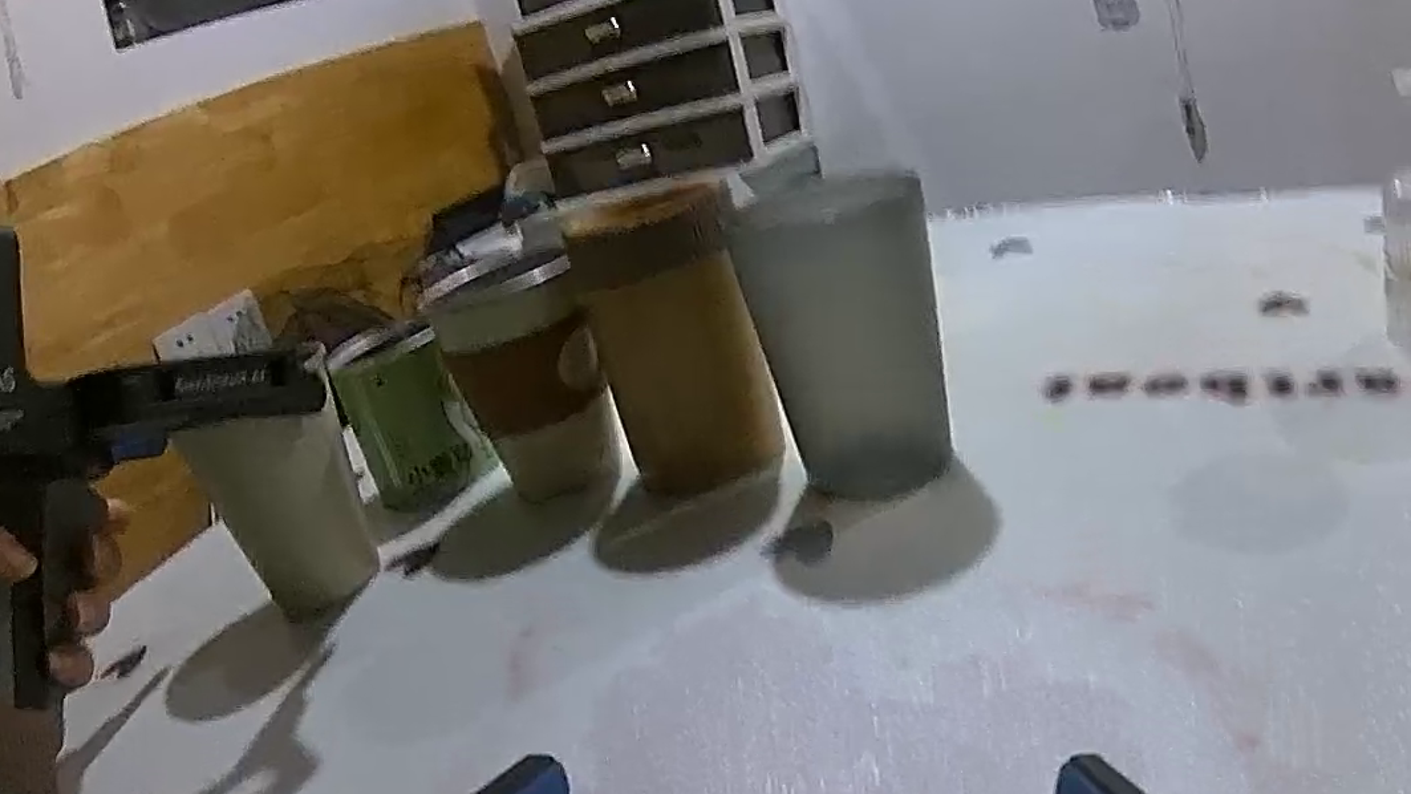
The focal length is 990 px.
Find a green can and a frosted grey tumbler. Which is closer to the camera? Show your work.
Green can: at (418, 440), depth ~ 46.3 cm
Frosted grey tumbler: at (832, 260), depth ~ 33.0 cm
Depths: 33.0 < 46.3
Closer: frosted grey tumbler
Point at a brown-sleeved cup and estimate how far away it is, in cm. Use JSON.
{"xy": [507, 320], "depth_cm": 39.7}
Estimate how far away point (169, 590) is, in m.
0.476
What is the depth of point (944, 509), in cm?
35.8
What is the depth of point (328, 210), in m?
1.222
